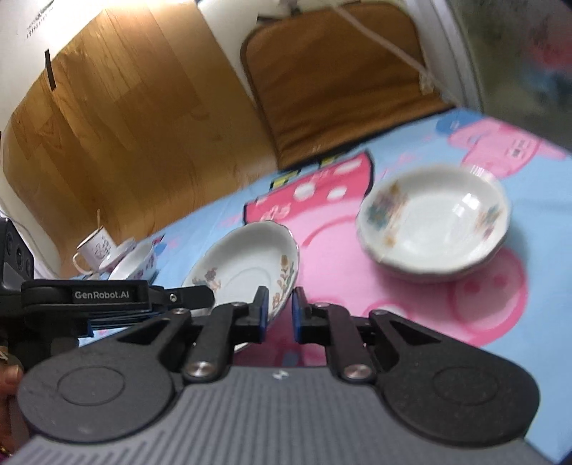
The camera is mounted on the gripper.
- Locate a mug with one point. If something is missing from the image, reply "missing".
- x=95, y=246
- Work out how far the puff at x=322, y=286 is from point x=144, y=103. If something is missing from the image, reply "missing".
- missing
